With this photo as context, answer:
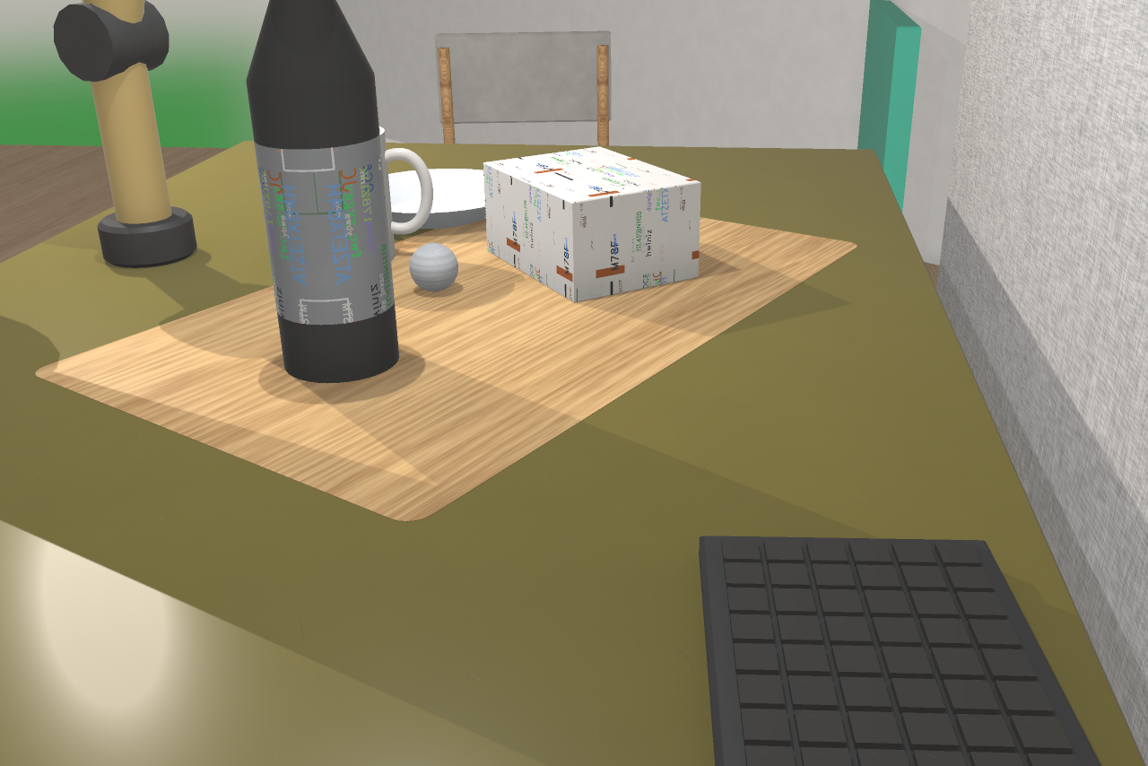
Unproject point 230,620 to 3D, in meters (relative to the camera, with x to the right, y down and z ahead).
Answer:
(-0.149, 0.103, 0.484)

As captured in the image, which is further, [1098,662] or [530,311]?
[530,311]

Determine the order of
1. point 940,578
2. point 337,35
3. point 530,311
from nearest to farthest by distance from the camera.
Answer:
point 940,578, point 337,35, point 530,311

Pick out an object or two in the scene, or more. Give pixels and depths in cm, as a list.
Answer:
- box (593,221): 82.7 cm

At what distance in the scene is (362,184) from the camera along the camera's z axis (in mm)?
677

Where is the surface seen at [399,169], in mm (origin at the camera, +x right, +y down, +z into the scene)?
(-197, -242, 1262)

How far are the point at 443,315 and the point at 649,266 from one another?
16.6 cm

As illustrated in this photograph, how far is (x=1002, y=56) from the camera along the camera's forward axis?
107.8 cm

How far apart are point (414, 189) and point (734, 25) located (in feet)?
10.321

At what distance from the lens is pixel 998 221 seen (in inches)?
41.79

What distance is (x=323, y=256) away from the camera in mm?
680

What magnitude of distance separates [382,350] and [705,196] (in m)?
0.505

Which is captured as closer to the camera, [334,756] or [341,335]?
[334,756]

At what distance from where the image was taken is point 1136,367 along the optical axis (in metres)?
0.679

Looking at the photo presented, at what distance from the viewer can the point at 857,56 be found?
3.677 meters

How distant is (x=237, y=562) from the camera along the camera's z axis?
52.5cm

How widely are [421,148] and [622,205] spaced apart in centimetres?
59.1

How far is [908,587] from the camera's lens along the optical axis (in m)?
0.470
